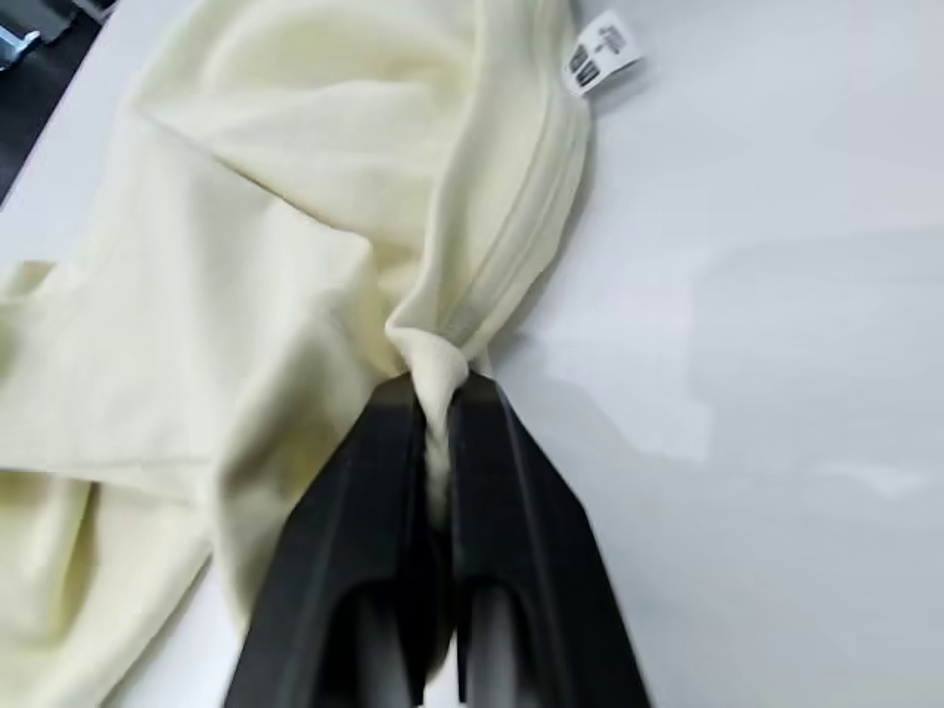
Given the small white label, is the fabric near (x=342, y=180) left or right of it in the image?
left
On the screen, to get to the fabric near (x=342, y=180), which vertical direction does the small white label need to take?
down
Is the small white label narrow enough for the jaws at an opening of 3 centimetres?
yes
